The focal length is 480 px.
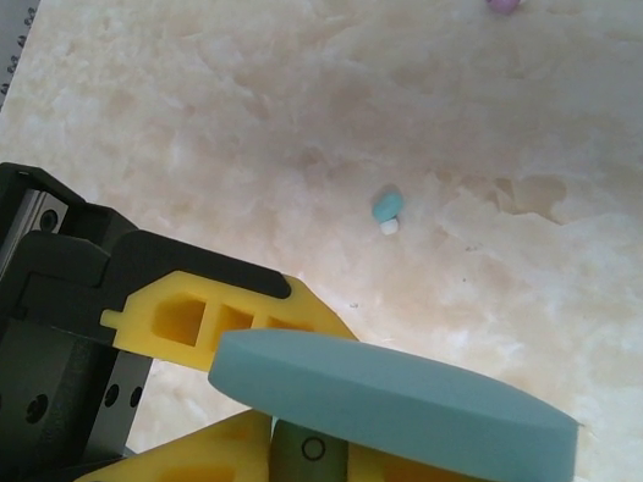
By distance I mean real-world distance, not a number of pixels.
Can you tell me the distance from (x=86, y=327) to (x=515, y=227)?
0.842ft

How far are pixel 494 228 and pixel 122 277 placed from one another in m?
0.246

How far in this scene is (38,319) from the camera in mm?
96

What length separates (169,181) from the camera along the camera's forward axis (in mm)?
396

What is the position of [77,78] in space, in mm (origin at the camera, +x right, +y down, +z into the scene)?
(-236, -157, 457)

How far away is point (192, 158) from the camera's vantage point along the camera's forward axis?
39.0 centimetres

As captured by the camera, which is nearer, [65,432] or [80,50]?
[65,432]

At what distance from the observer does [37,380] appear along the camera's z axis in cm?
10.7

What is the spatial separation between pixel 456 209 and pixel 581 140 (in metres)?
0.080

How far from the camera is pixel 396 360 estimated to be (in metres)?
0.078

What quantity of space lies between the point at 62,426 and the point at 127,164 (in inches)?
13.18

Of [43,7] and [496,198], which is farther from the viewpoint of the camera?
[43,7]

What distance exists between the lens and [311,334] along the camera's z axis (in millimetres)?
85

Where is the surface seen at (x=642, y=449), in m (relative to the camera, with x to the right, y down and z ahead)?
(0.168, 0.109, 0.253)

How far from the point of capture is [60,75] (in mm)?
467

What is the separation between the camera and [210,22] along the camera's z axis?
403 millimetres

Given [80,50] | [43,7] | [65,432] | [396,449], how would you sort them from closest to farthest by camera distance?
[396,449]
[65,432]
[80,50]
[43,7]

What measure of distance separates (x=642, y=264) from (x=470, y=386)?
24.6cm

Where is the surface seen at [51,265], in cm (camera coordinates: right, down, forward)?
(-5.7, 0.5, 9.9)

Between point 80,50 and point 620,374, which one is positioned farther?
point 80,50

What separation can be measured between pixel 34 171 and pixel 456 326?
0.248m

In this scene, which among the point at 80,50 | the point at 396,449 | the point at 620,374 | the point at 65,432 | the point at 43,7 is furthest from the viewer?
the point at 43,7

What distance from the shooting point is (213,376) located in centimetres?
7.1
